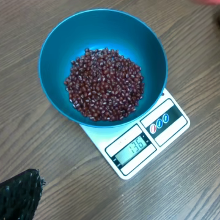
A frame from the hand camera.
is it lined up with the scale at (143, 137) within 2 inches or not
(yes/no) no
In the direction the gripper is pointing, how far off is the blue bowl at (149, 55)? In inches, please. roughly 9.4 inches
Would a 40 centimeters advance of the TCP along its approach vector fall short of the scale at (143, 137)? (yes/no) no
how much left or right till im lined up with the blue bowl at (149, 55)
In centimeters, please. right by 1.8 centimeters
